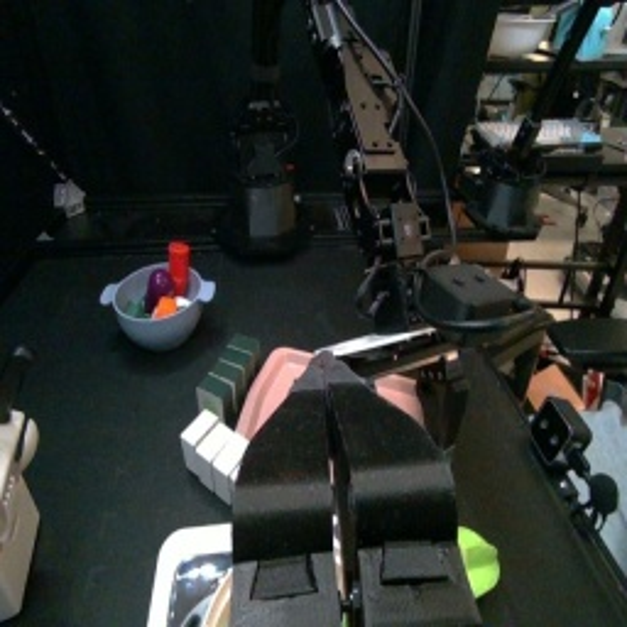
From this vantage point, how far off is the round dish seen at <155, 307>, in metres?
It's 0.532 metres away.
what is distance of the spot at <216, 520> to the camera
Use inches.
14.6 inches, roughly.
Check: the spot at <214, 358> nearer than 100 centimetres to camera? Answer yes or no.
yes
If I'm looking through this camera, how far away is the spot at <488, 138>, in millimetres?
That's 1045 millimetres.
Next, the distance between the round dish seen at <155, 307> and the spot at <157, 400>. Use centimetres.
That's roughly 10.9 centimetres.
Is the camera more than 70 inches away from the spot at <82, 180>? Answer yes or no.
no
